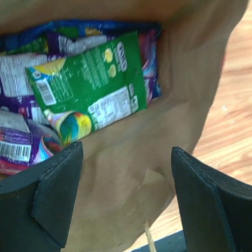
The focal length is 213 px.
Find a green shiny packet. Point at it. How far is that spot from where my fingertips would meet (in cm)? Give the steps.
Where the fingertips would meet: at (126, 150), depth ≈ 14.9 cm
Green shiny packet: at (91, 89), depth ≈ 31.2 cm
Forward = object depth − fingertip depth = 31.2 − 14.9 = 16.3 cm
Right of the fingertips ≈ -5.2 cm
Down from the fingertips ≈ -7.0 cm
Straight-line distance = √(forward² + right² + down²) = √(16.3² + (-5.2)² + (-7.0)²) = 18.5 cm
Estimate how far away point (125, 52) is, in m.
0.324
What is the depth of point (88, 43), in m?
0.319
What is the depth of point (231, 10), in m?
0.201
